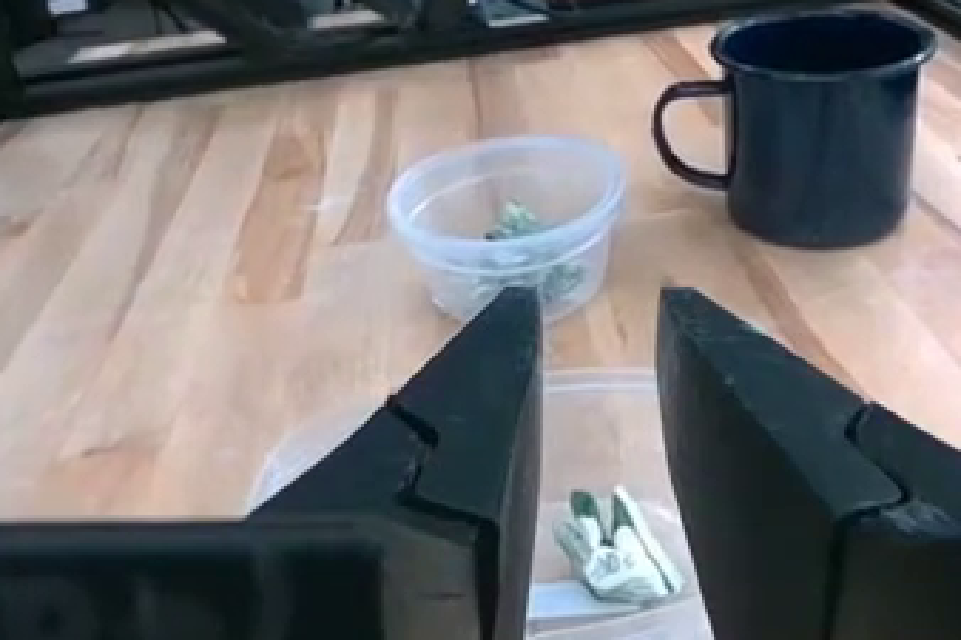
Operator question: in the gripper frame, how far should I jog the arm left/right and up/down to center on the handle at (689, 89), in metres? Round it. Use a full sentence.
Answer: To center the handle at (689, 89) on the tool axis, the gripper moves 0.07 metres to the right and 0.06 metres down.
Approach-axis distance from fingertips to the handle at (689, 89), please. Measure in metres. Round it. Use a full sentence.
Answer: Moving straight along its axis, the tool tip reaches the level of the handle at (689, 89) after 0.35 metres.
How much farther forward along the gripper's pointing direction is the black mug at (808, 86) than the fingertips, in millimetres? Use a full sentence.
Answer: Measured along the approach axis, the fingertips are short of the black mug at (808, 86) by 293 millimetres.
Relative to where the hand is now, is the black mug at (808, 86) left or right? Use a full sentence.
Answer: In the photo, the black mug at (808, 86) is found to the right of the gripper.
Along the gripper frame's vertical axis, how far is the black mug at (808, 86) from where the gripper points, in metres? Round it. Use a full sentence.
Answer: The up/down offset of the black mug at (808, 86) from the tool axis, in the gripper's frame, is 0.04 metres down.
